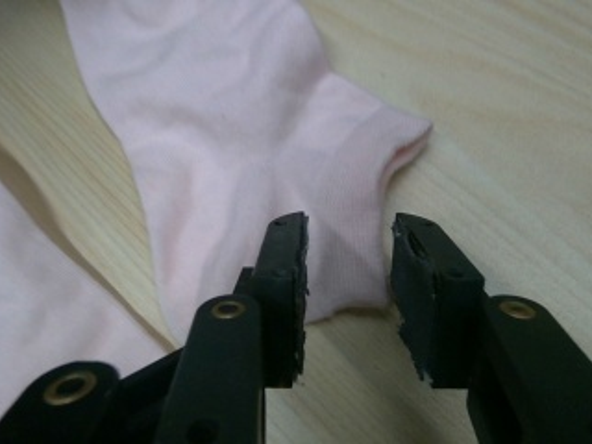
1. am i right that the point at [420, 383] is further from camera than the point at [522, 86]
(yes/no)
no
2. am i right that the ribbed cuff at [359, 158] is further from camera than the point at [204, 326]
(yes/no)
yes
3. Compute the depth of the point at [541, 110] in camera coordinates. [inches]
approx. 4.9 in
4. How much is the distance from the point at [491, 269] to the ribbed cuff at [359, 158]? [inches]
approx. 1.9 in
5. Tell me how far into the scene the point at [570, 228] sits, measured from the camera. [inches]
approx. 4.4 in
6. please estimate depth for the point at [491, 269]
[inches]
approx. 4.4 in
